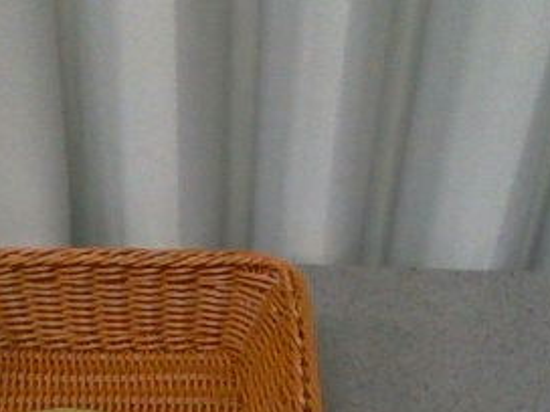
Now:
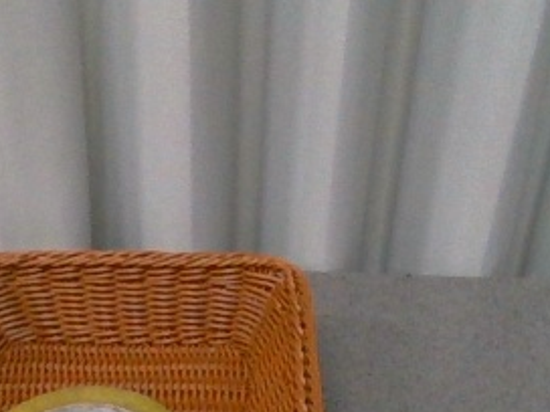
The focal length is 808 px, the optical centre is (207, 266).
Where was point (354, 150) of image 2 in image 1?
[356, 134]
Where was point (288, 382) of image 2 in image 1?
[285, 401]
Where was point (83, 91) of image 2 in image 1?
[59, 70]
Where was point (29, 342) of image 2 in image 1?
[0, 348]
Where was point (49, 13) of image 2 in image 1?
out of view
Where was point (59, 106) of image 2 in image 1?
[32, 86]
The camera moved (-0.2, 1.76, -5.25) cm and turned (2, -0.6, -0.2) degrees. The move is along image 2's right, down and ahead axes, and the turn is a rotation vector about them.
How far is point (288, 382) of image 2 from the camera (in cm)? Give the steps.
Match in image 1: (285, 401)
Lens distortion: small
With the camera's turn undone = (285, 401) rotated by (-2, 0.6, 0.2) degrees = (294, 431)
Disparity in y = 431 - 382 = 49 px
Pixels from centre = 431 - 266 = 165 px
Depth = (focal length · move down - pixels from centre · move ahead) / disparity = (808 · 1.76 - 165 · (-5.25)) / 49 = (1422.08 - (-866.25)) / 49 = 2288.33 / 49 = 46.7 cm
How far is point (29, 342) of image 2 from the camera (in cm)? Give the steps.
Match in image 1: (0, 348)
Lens distortion: small
With the camera's turn undone = (0, 348) rotated by (-2, 0.6, 0.2) degrees = (8, 376)
Disparity in y = 376 - 342 = 34 px
Pixels from centre = 376 - 266 = 110 px
Depth = (focal length · move down - pixels from centre · move ahead) / disparity = (808 · 1.76 - 110 · (-5.25)) / 34 = (1422.08 - (-577.5)) / 34 = 1999.58 / 34 = 58.8 cm
